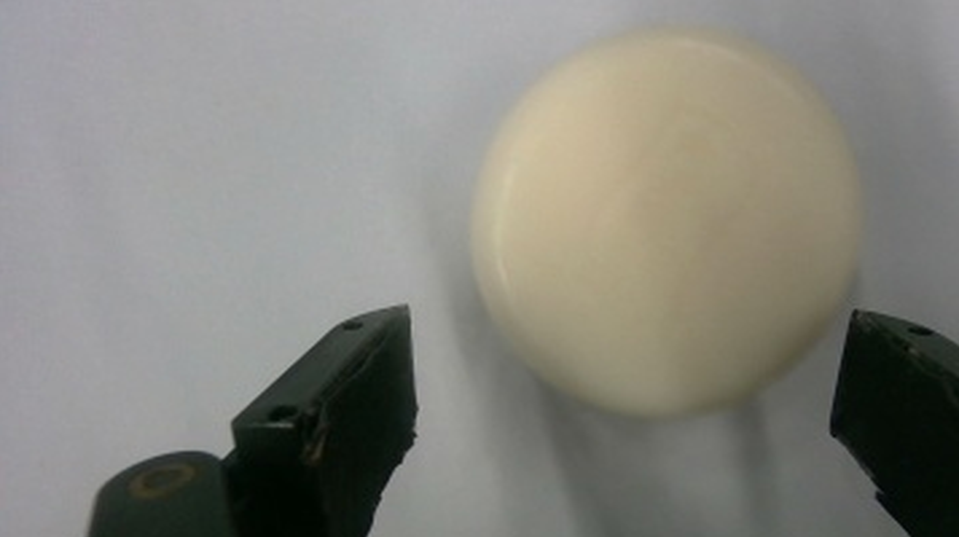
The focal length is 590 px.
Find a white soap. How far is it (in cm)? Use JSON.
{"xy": [667, 213], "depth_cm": 9.1}
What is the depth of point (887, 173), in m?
0.128
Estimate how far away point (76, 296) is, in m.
0.132
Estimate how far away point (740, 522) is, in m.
0.137
